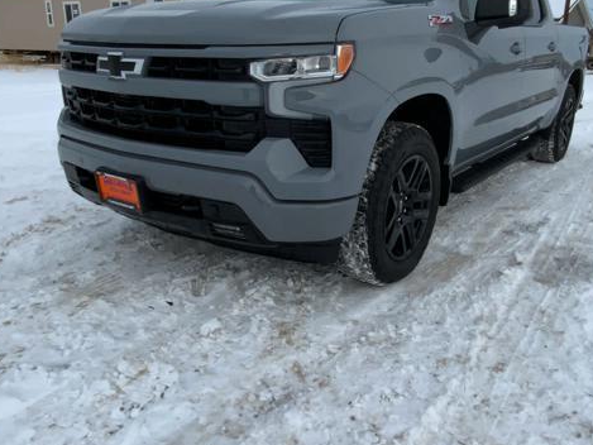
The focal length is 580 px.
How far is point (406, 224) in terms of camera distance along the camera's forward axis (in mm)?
3025

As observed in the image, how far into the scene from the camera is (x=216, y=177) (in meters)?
2.43

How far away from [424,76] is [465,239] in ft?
4.29

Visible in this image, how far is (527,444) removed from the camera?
1.92 meters

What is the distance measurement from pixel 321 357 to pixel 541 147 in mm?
4230

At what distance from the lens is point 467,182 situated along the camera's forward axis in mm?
3510

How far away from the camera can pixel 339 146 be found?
2419 mm

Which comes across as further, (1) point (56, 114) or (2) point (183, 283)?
(1) point (56, 114)

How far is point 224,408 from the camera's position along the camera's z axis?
2146mm

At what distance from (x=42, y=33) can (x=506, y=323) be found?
98.0 ft

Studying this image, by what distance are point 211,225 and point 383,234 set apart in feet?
2.75

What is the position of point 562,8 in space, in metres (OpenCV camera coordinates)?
(15.79, -12.75, 33.26)

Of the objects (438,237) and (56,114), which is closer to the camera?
(438,237)

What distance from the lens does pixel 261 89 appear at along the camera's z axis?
232cm

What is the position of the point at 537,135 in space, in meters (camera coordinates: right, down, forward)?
(2.20, -0.79, 5.12)

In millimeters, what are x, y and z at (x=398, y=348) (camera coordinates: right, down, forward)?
(445, 546, 2492)

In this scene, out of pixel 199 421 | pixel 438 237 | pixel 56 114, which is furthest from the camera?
pixel 56 114

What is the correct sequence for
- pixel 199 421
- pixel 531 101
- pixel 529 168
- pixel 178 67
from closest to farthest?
pixel 199 421, pixel 178 67, pixel 531 101, pixel 529 168

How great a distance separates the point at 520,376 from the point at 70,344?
189 centimetres

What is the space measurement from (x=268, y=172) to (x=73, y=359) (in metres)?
1.11

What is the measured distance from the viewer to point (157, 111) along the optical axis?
8.50ft

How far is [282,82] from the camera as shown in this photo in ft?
7.60

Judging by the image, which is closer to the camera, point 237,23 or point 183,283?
point 237,23
